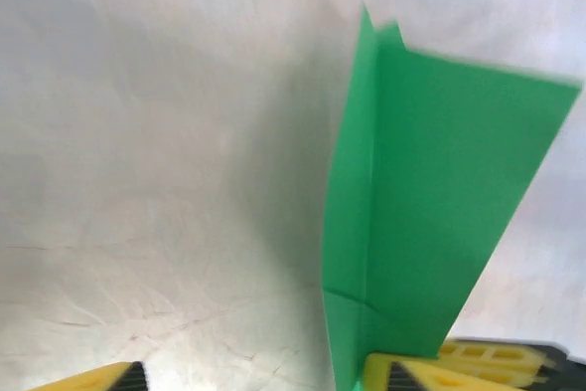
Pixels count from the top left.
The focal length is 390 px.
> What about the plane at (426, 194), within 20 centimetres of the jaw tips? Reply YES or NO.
YES
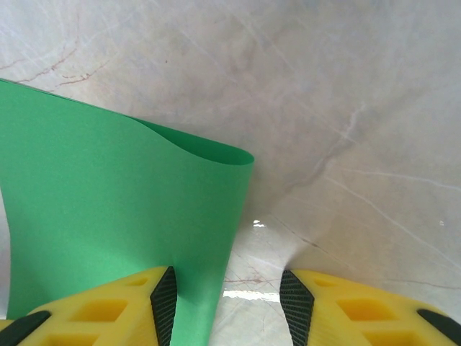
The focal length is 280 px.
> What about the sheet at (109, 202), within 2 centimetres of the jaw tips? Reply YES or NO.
NO
